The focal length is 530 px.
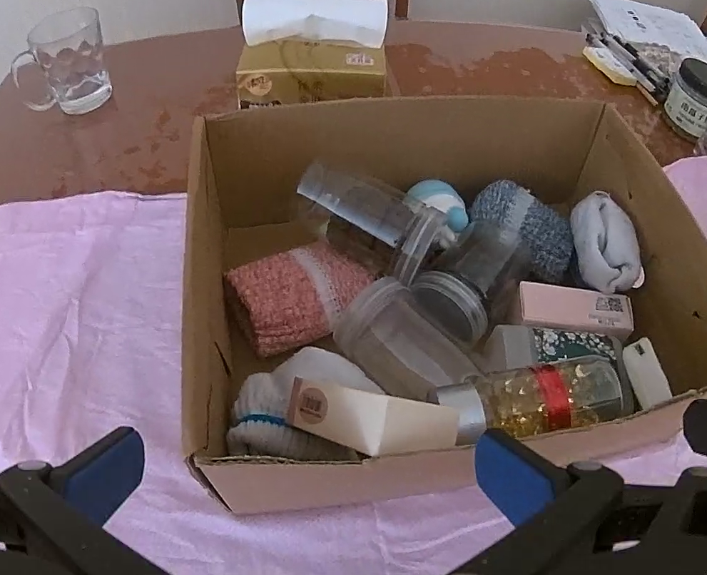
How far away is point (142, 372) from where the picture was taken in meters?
0.314

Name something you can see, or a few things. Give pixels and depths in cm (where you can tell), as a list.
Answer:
- glass mug (66, 60)
- open cardboard box (202, 291)
- pink carton (576, 310): 31.1 cm
- blue-grey sock (523, 220): 34.9 cm
- tissue box (312, 56): 43.6 cm
- pink cloth (30, 312): 33.2 cm

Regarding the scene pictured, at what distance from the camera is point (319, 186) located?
1.054 ft

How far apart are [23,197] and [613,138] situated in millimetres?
487

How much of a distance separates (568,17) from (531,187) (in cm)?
102.0

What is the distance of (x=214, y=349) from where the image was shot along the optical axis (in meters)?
0.259

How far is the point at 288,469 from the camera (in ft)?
0.618

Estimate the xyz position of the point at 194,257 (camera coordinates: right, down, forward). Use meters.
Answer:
(-0.074, -0.014, 0.241)

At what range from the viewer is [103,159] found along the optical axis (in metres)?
0.439

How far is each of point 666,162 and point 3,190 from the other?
25.91 inches

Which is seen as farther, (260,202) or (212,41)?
(212,41)

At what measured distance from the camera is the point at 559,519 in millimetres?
75

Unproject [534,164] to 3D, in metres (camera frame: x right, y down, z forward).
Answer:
(0.136, -0.092, 0.376)

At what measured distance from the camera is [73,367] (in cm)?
31.1

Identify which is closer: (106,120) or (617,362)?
(617,362)

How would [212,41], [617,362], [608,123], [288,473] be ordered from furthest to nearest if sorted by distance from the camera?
[212,41] → [608,123] → [617,362] → [288,473]

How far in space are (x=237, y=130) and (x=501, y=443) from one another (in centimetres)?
25.8

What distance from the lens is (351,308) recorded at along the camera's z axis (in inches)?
11.79
